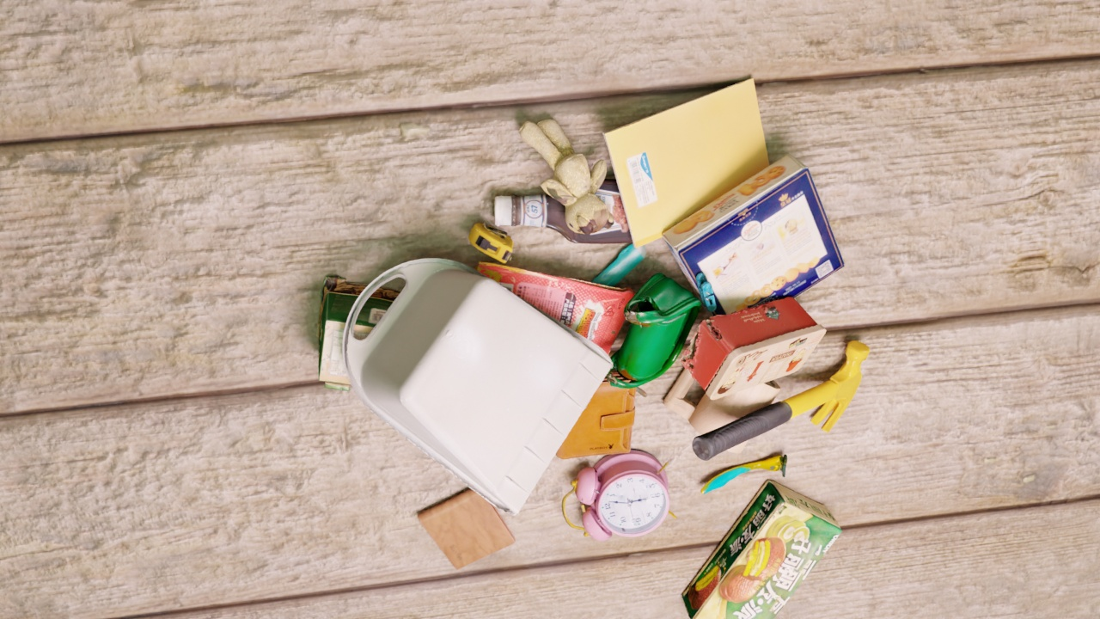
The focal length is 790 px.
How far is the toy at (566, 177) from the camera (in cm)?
92.0
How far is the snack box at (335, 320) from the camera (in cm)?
96.3
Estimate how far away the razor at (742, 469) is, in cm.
113.5
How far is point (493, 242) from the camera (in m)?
0.948
